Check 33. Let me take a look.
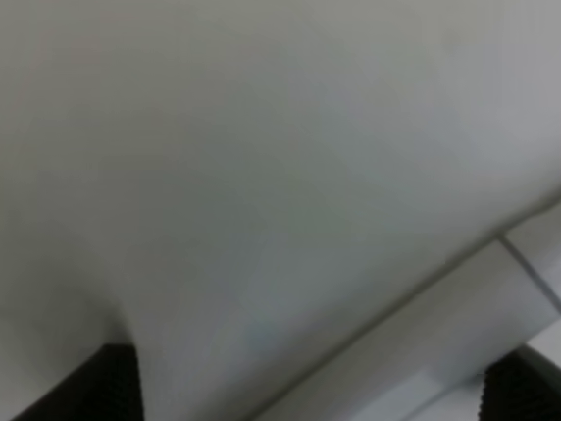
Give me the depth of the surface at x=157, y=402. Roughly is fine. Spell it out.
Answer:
Thirteen centimetres.
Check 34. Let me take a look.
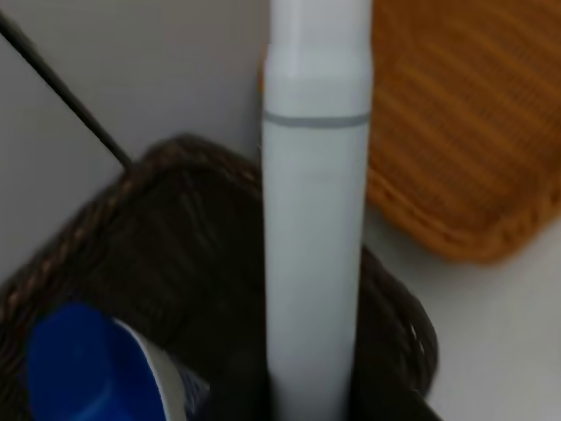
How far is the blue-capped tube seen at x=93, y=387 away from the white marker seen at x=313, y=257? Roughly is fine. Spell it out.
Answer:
Fifteen centimetres.
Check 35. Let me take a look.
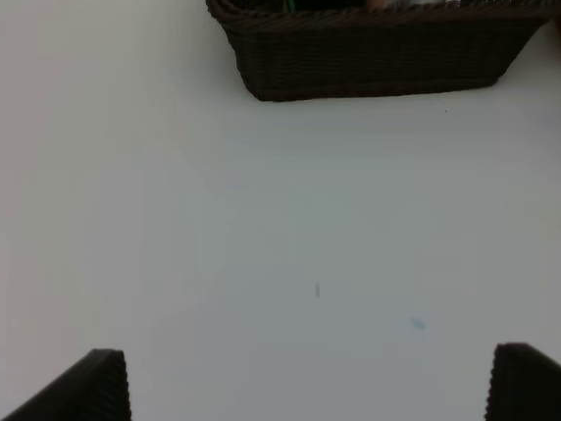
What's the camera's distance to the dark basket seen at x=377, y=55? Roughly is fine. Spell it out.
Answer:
Forty-nine centimetres.
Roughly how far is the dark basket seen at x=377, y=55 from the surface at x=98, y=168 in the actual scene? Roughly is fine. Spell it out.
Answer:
Twenty-four centimetres.
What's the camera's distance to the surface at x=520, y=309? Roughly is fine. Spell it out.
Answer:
Forty-two centimetres.
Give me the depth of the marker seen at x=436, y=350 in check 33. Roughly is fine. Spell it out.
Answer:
Thirteen centimetres.
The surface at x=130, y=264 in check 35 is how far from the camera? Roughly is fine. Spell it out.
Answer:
Forty-three centimetres.
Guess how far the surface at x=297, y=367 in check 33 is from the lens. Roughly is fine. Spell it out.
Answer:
Thirteen centimetres.
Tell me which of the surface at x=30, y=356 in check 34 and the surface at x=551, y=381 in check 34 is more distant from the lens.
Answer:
The surface at x=551, y=381 in check 34.
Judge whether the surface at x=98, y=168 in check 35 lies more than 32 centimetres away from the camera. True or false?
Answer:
True.
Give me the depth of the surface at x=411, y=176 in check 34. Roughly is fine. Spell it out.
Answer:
Thirty-eight centimetres.
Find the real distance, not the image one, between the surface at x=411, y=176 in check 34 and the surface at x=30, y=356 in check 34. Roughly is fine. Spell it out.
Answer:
Twenty-five centimetres.
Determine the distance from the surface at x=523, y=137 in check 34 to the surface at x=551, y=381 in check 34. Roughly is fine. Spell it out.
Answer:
Fifteen centimetres.
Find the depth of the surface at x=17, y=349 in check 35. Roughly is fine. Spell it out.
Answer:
Thirty-nine centimetres.
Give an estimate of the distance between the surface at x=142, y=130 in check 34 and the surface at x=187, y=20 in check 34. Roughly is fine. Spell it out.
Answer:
Seven centimetres.
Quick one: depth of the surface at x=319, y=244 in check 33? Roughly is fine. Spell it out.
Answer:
Eleven centimetres.
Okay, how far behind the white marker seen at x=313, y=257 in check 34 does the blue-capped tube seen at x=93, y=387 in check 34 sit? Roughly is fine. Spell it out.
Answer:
Twelve centimetres.
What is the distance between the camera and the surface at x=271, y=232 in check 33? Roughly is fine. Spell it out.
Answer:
Eleven centimetres.
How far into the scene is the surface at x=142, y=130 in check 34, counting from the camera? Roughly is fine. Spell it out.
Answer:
Thirty-six centimetres.
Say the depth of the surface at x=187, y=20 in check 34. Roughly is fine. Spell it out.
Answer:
Thirty-five centimetres.
